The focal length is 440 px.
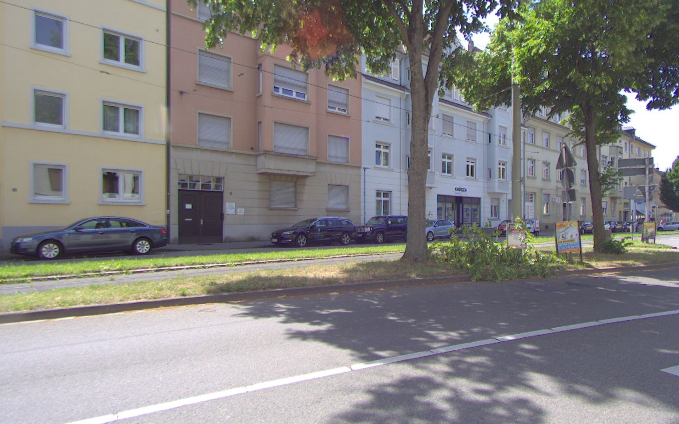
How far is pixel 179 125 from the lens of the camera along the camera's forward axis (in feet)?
74.6

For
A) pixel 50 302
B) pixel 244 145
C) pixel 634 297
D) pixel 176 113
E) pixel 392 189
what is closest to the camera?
pixel 50 302

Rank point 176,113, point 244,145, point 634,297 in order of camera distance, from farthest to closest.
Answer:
point 244,145 → point 176,113 → point 634,297

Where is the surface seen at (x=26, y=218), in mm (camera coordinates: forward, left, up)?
(18817, 12588, -245)

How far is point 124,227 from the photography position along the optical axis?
1698 centimetres

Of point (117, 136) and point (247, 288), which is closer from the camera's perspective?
point (247, 288)

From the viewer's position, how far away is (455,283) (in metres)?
9.19

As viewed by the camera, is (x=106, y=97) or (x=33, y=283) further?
(x=106, y=97)

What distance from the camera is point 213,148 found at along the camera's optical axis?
2383 cm

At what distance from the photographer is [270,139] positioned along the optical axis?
82.4ft

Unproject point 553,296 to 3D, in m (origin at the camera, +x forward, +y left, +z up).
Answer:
(7.82, -3.92, -1.48)

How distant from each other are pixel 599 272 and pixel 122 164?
65.0 ft

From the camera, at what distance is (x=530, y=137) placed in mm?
47652

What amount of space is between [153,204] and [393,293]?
56.0 feet

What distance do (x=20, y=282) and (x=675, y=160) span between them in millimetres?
85646

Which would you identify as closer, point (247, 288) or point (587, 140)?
point (247, 288)

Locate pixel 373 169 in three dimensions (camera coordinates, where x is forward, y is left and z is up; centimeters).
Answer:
(3154, -247, 292)

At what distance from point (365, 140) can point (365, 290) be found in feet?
77.1

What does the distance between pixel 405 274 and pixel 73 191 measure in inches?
652

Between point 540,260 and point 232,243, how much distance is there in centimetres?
1628

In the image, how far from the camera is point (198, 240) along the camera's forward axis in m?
23.7

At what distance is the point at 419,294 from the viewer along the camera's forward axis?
8.03 metres

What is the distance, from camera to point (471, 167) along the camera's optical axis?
40.3 m
